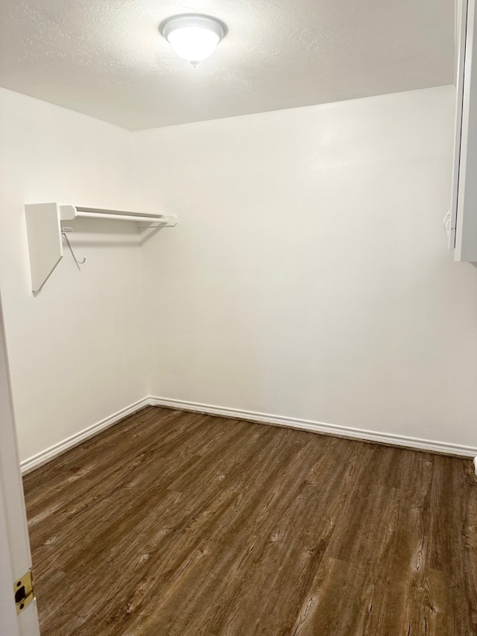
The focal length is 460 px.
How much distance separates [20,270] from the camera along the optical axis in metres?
2.82

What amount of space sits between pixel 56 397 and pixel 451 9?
3.02 meters

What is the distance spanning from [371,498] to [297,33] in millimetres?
2360

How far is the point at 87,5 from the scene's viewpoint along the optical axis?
5.86 feet

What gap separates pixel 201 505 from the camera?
2.51 metres

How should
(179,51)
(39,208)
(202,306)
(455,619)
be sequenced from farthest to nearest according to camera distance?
(202,306), (39,208), (179,51), (455,619)

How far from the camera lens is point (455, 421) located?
3018mm

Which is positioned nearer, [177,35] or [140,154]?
[177,35]

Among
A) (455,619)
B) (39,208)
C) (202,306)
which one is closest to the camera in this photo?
(455,619)

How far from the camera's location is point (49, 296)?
303cm

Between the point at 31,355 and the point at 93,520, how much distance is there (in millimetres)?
1115

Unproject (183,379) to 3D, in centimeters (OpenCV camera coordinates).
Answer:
(-46, 52, 392)

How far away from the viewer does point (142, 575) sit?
1.99 metres

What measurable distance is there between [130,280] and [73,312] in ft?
2.29

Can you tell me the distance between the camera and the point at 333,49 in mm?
2246

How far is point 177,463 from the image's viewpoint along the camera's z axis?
2.99 m

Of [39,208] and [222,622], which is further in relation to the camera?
[39,208]

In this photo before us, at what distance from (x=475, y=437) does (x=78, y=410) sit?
270 cm

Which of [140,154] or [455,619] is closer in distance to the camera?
[455,619]

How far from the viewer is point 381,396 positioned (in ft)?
10.5

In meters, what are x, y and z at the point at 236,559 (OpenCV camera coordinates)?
(-0.01, 1.09, 2.08)

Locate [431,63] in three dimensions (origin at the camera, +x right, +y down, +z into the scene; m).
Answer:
(1.02, -1.33, 2.43)

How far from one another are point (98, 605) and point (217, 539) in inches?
23.8
